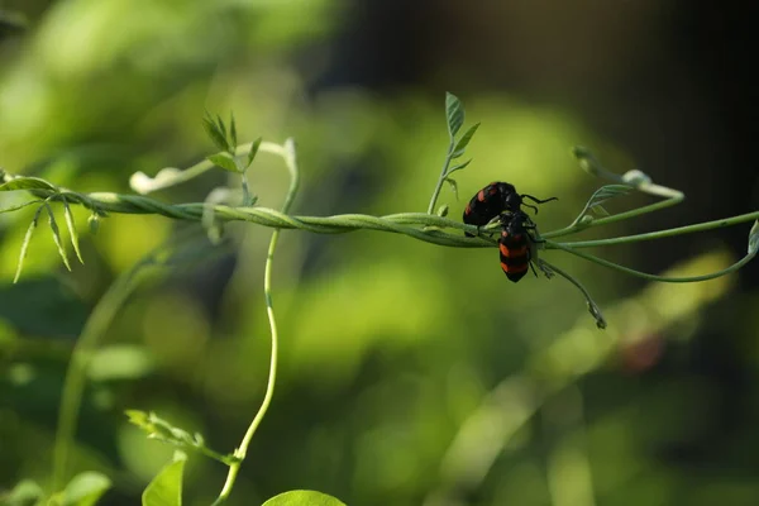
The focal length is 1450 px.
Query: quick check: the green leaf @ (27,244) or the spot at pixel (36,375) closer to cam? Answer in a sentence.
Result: The green leaf @ (27,244) and the spot at pixel (36,375) differ in depth, and the closer of them is the green leaf @ (27,244).
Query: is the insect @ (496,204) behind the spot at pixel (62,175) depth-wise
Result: no
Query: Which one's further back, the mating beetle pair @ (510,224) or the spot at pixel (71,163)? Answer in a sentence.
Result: Of the mating beetle pair @ (510,224) and the spot at pixel (71,163), the one sitting further away is the spot at pixel (71,163).
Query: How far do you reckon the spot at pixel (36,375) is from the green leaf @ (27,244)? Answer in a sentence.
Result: The 3D distance between the spot at pixel (36,375) and the green leaf @ (27,244) comes to 16.3 cm.
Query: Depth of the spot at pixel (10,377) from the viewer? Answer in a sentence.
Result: The camera depth at the spot at pixel (10,377) is 51.4 cm.
